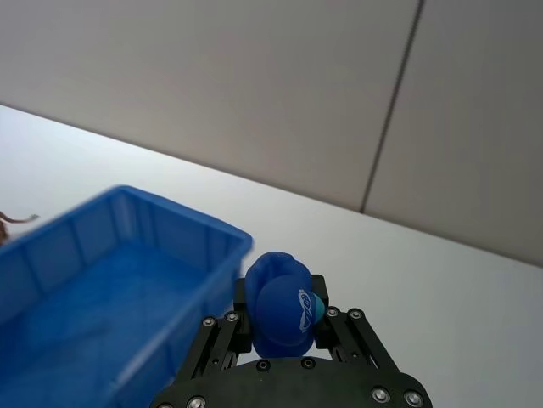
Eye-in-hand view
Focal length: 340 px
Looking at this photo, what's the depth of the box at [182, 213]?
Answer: It's about 34.4 centimeters away.
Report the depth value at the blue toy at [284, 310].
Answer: 14.2 centimeters or so.
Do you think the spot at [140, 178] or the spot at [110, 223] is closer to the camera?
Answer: The spot at [110, 223] is in front.
